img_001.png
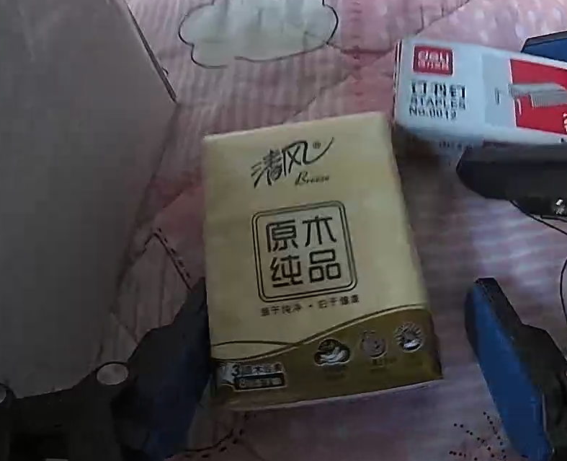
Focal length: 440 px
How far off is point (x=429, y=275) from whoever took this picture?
0.12 metres
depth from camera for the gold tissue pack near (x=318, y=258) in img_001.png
0.10 metres
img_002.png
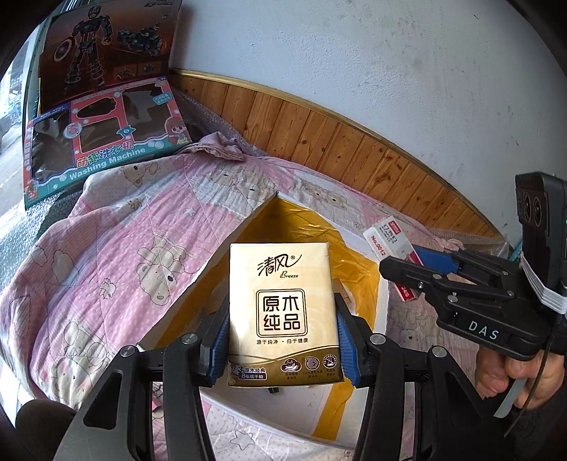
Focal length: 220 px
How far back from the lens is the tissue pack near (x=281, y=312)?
0.09 metres
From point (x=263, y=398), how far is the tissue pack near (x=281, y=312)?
0.22 metres
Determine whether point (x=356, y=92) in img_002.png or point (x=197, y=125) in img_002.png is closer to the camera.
point (x=356, y=92) in img_002.png
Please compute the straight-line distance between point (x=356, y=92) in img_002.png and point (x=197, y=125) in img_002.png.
0.49 metres
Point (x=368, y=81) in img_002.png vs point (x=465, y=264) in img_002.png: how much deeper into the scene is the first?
0.33 metres
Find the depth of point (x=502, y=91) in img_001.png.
0.10 metres
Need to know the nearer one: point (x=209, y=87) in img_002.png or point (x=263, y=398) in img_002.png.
point (x=263, y=398) in img_002.png
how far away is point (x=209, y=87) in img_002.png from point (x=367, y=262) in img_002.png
0.63 metres
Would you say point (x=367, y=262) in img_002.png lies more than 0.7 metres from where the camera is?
no
